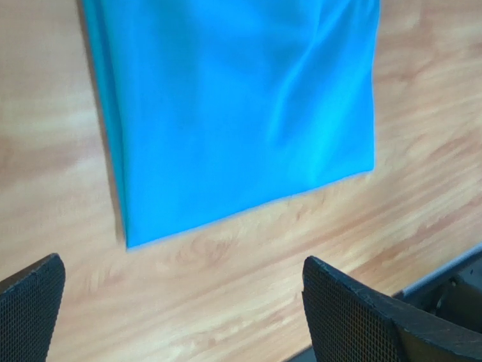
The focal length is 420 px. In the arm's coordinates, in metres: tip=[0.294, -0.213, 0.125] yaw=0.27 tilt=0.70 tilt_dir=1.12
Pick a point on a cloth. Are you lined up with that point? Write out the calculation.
Cloth: pixel (233, 56)
Going straight down, the gripper lands at: (86, 181)
Gap right in the picture ≈ 0.090 m
Gap up in the picture ≈ 0.070 m
Picture right, in the arm's axes = (cos(yaw), sin(yaw)) = (cos(0.27), sin(0.27)) = (0.964, 0.267)
Picture up, in the arm's axes = (-sin(yaw), cos(yaw)) = (-0.267, 0.964)
Move = gap right × picture right + gap up × picture up = 0.090 × (0.964, 0.267) + 0.070 × (-0.267, 0.964) = (0.068, 0.092) m
Goal = tip + move = (0.294, -0.213) + (0.068, 0.092) = (0.362, -0.121) m
Distance to move = √(0.068² + 0.092²) = 0.114 m
Lined up (within 0.02 m)? 0.114 ≥ 0.02, so no
